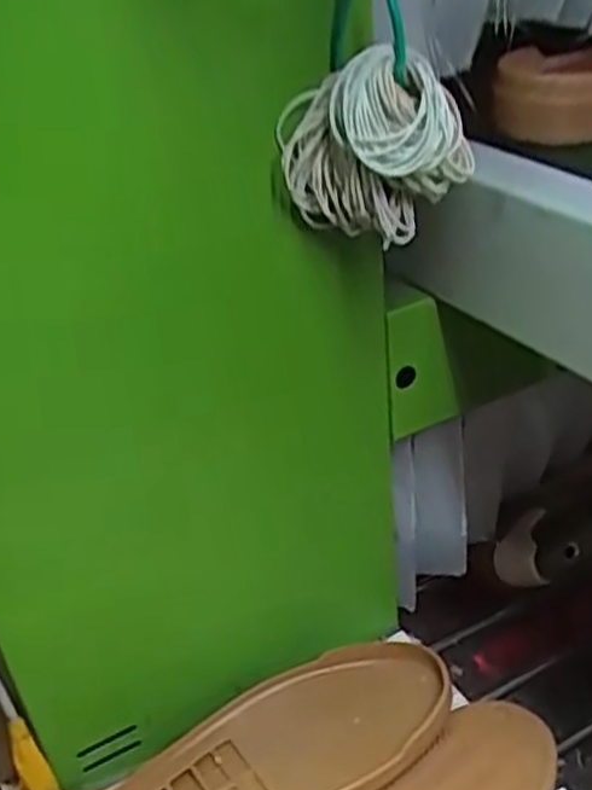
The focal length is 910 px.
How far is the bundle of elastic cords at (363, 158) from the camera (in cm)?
42.8
